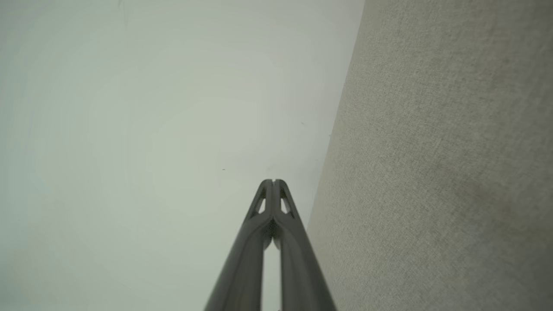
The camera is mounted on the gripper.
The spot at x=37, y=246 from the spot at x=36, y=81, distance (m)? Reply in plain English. Straight-line distance, the spot at x=37, y=246 to the spot at x=36, y=81: 0.460 metres.
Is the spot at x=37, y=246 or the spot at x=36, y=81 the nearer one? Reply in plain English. In this photo, of the spot at x=37, y=246 and the spot at x=36, y=81, the one closer to the camera is the spot at x=36, y=81.
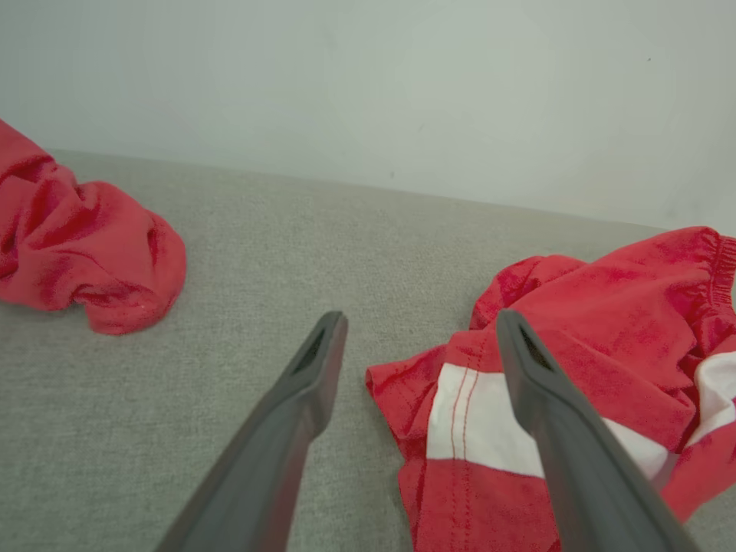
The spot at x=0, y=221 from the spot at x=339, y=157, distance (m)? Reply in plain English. Straight-line distance, the spot at x=0, y=221 to the spot at x=339, y=157: 0.476 metres.
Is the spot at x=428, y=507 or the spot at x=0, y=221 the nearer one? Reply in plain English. In this photo, of the spot at x=428, y=507 and the spot at x=0, y=221, the one closer to the camera is the spot at x=428, y=507.
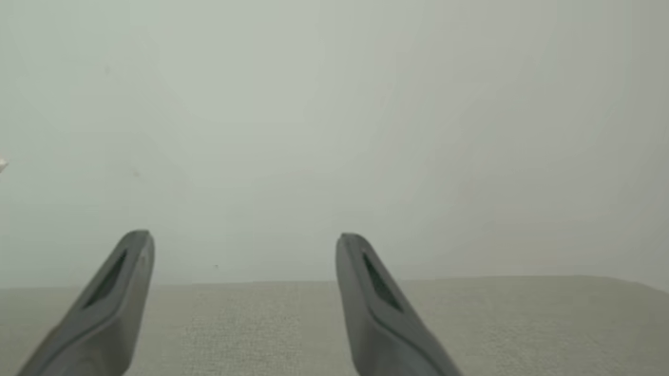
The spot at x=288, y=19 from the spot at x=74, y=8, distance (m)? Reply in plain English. Straight-line distance, the spot at x=288, y=19 to the spot at x=74, y=8: 0.298 metres.
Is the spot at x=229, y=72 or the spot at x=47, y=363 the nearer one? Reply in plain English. In this photo, of the spot at x=229, y=72 and the spot at x=47, y=363, the one closer to the camera is the spot at x=47, y=363.
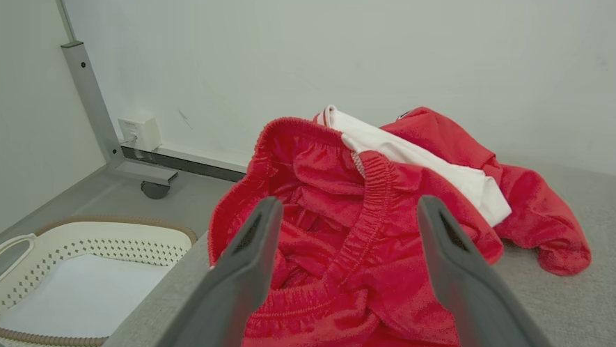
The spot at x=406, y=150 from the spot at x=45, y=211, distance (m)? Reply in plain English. Straight-line distance, the spot at x=406, y=150 to the spot at x=45, y=211: 0.823 metres.
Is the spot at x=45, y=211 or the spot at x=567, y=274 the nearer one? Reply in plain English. In this photo, of the spot at x=45, y=211 and the spot at x=567, y=274, the one closer to the camera is the spot at x=567, y=274.
